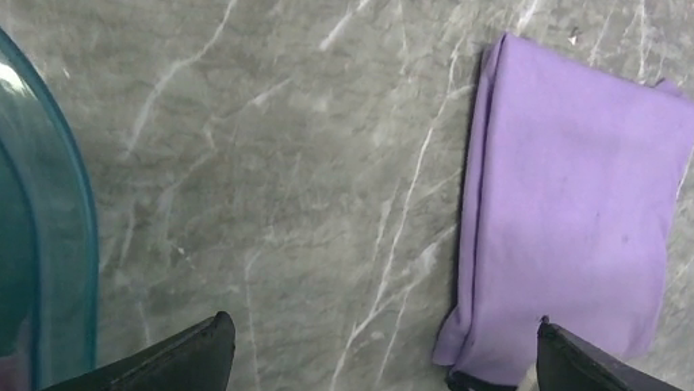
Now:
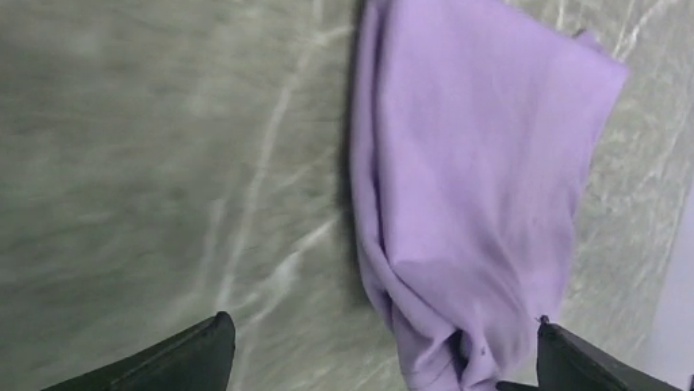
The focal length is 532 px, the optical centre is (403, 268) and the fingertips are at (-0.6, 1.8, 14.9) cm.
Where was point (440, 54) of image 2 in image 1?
[534, 106]
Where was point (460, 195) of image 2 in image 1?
[552, 211]
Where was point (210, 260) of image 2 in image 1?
[381, 241]
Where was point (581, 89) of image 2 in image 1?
[662, 128]
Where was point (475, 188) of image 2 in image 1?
[566, 206]
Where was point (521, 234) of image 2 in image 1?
[612, 250]
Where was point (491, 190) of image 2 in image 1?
[581, 209]
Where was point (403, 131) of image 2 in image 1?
[506, 164]
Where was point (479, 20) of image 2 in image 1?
[565, 81]
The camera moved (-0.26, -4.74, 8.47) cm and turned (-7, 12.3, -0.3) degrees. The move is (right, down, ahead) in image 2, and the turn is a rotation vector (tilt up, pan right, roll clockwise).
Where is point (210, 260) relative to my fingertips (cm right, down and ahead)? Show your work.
In image 1: (381, 241)
Lens distortion: small
With the camera's turn undone = (381, 241) rotated by (7, -12.3, 0.3) degrees = (263, 172)
Parallax in y = 172 - 260 = -88 px
Pixels from centre = 172 - 268 = -96 px
Depth = (focal length * move down - pixels from centre * move ahead) / parallax = (532 * (-4.74) - (-96) * 8.47) / (-88) = (-2521.68 - (-813.12)) / (-88) = -1708.56 / (-88) = 19.4 cm
Right of the camera = (x - centre x) * depth / focal length = (210 - 403) * 19.4 / 532 = -7.0 cm
Down from the camera = (y - centre y) * depth / focal length = (260 - 268) * 19.4 / 532 = -0.3 cm
Offset = (right, down, depth) - fingertips = (-7.0, -0.3, 19.4) - (-0.6, 1.8, 14.9) = (-6.4, -2.1, 4.5) cm
Would closing now pinch that exact spot? no
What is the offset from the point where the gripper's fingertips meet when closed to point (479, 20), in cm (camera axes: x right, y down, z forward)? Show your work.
In image 1: (565, 81)
Lens distortion: too large to triangulate
Estimated depth ~ 24.0 cm
Right of the camera = (x - centre x) * depth / focal length = (479 - 403) * 24.0 / 532 = 3.4 cm
Down from the camera = (y - centre y) * depth / focal length = (20 - 268) * 24.0 / 532 = -11.2 cm
Offset = (right, down, depth) - fingertips = (3.4, -11.2, 24.0) - (-0.6, 1.8, 14.9) = (4.0, -13.0, 9.1) cm
Would closing now pinch that exact spot? no
